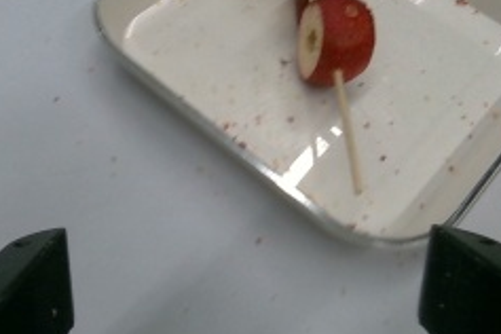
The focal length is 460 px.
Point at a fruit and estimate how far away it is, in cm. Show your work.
Position in the image: (337, 30)
Edges: (299, 39), (375, 39)
Span in the image = 375 - 299 = 76 px
Real span ≈ 2.7 cm
Depth = focal length * real span / span in the image = 460 * 2.7 / 76 = 16.3 cm
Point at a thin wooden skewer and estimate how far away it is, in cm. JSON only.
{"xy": [337, 72], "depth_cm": 16.1}
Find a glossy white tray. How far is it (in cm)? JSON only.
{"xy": [480, 41], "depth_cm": 19.4}
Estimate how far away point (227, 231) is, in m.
0.153
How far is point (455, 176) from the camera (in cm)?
16.4
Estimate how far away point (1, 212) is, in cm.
15.1
